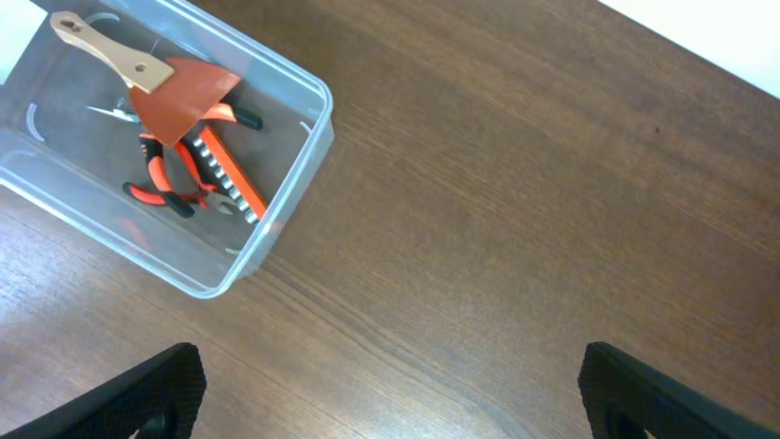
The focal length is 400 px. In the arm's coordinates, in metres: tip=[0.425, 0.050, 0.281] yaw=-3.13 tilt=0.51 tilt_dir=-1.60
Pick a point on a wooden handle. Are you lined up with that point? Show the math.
Wooden handle: at (139, 67)
Going straight down, the gripper lands at: (380, 278)
Offset right in the image ~ -0.231 m
Offset up in the image ~ 0.199 m
Image right, in the arm's axes = (cos(yaw), sin(yaw)) = (cos(-3.13), sin(-3.13)) = (-1.000, -0.012)
Image up, in the arm's axes = (-sin(yaw), cos(yaw)) = (0.012, -1.000)
Move = offset right * image right + offset up * image up = -0.231 * (-1.000, -0.012) + 0.199 * (0.012, -1.000) = (0.233, -0.196) m
New position = tip + move = (0.425, 0.050) + (0.233, -0.196) = (0.658, -0.146) m
Distance to move = sqrt(0.233**2 + (-0.196)**2) = 0.304 m
Lined up (within 0.02 m)? 0.304 >= 0.02, so no
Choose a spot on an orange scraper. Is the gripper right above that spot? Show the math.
Orange scraper: at (179, 85)
Going straight down, the gripper lands at: (380, 278)
Offset right in the image ~ -0.192 m
Offset up in the image ~ 0.181 m
Image right, in the arm's axes = (cos(yaw), sin(yaw)) = (cos(-3.13), sin(-3.13)) = (-1.000, -0.012)
Image up, in the arm's axes = (-sin(yaw), cos(yaw)) = (0.012, -1.000)
Move = offset right * image right + offset up * image up = -0.192 * (-1.000, -0.012) + 0.181 * (0.012, -1.000) = (0.194, -0.179) m
New position = tip + move = (0.425, 0.050) + (0.194, -0.179) = (0.619, -0.129) m
Distance to move = sqrt(0.194**2 + (-0.179)**2) = 0.264 m
Lined up (within 0.02 m)? 0.264 >= 0.02, so no
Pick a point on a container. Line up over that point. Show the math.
Container: at (71, 156)
Going straight down, the gripper lands at: (380, 278)
Offset right in the image ~ -0.312 m
Offset up in the image ~ 0.119 m
Image right, in the arm's axes = (cos(yaw), sin(yaw)) = (cos(-3.13), sin(-3.13)) = (-1.000, -0.012)
Image up, in the arm's axes = (-sin(yaw), cos(yaw)) = (0.012, -1.000)
Move = offset right * image right + offset up * image up = -0.312 * (-1.000, -0.012) + 0.119 * (0.012, -1.000) = (0.313, -0.115) m
New position = tip + move = (0.425, 0.050) + (0.313, -0.115) = (0.738, -0.065) m
Distance to move = sqrt(0.313**2 + (-0.115)**2) = 0.333 m
Lined up before moving (within 0.02 m)? 0.333 >= 0.02, so no
